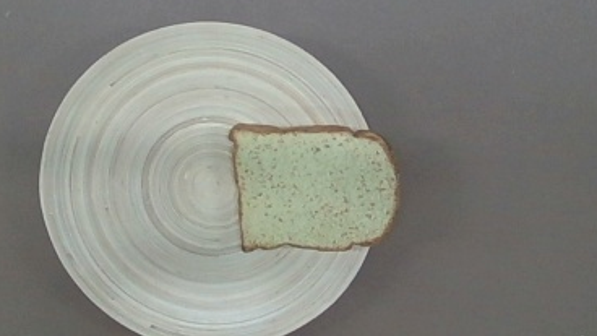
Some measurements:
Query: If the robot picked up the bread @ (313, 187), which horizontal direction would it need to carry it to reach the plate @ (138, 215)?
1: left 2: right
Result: 1
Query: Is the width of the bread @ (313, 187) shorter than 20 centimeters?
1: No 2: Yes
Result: 2
